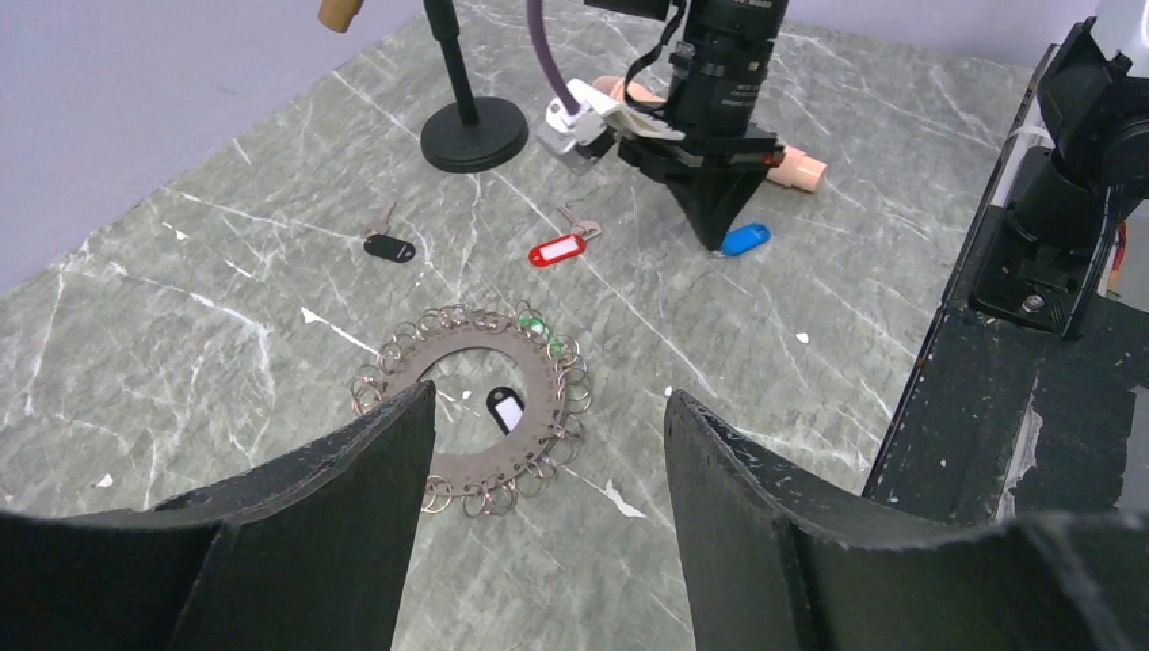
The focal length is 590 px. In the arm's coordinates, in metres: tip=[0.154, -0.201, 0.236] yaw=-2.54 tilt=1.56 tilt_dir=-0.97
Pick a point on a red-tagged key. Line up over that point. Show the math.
Red-tagged key: at (564, 247)
Going straight down, the gripper lands at: (600, 612)
Offset right in the picture ≈ -0.024 m
Offset up in the picture ≈ 0.282 m
Picture right, in the arm's axes = (cos(yaw), sin(yaw)) = (cos(-2.54), sin(-2.54)) = (-0.824, -0.566)
Picture up, in the arm's axes = (-sin(yaw), cos(yaw)) = (0.566, -0.824)
Move = offset right · picture right + offset up · picture up = -0.024 · (-0.824, -0.566) + 0.282 · (0.566, -0.824) = (0.179, -0.219) m
Goal = tip + move = (0.154, -0.201) + (0.179, -0.219) = (0.333, -0.420) m
Length of the move = √(0.179² + (-0.219)²) = 0.283 m
Lined up to begin with (within 0.02 m)? 0.283 ≥ 0.02, so no
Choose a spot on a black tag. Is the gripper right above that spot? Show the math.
Black tag: at (385, 247)
Going straight down, the gripper lands at: (600, 612)
Offset right in the picture ≈ -0.183 m
Offset up in the picture ≈ 0.297 m
Picture right, in the arm's axes = (cos(yaw), sin(yaw)) = (cos(-2.54), sin(-2.54)) = (-0.824, -0.566)
Picture up, in the arm's axes = (-sin(yaw), cos(yaw)) = (0.566, -0.824)
Move = offset right · picture right + offset up · picture up = -0.183 · (-0.824, -0.566) + 0.297 · (0.566, -0.824) = (0.319, -0.141) m
Goal = tip + move = (0.154, -0.201) + (0.319, -0.141) = (0.473, -0.342) m
Length of the move = √(0.319² + (-0.141)²) = 0.349 m
Lined up (within 0.02 m)? 0.349 ≥ 0.02, so no
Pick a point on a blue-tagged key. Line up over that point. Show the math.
Blue-tagged key: at (748, 238)
Going straight down, the gripper lands at: (600, 612)
Offset right in the picture ≈ 0.125 m
Offset up in the picture ≈ 0.273 m
Picture right, in the arm's axes = (cos(yaw), sin(yaw)) = (cos(-2.54), sin(-2.54)) = (-0.824, -0.566)
Picture up, in the arm's axes = (-sin(yaw), cos(yaw)) = (0.566, -0.824)
Move = offset right · picture right + offset up · picture up = 0.125 · (-0.824, -0.566) + 0.273 · (0.566, -0.824) = (0.052, -0.296) m
Goal = tip + move = (0.154, -0.201) + (0.052, -0.296) = (0.206, -0.497) m
Length of the move = √(0.052² + (-0.296)²) = 0.301 m
Lined up to begin with (within 0.02 m)? 0.301 ≥ 0.02, so no
